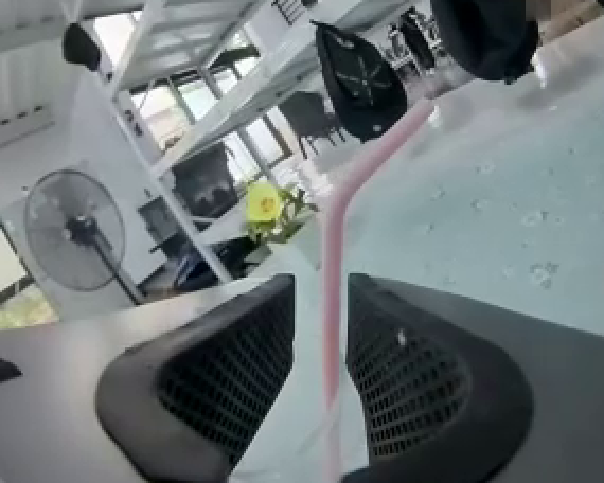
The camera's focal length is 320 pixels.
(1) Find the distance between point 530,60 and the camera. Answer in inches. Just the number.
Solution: 15.0
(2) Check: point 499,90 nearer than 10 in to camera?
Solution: No
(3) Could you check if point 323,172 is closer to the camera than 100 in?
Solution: Yes
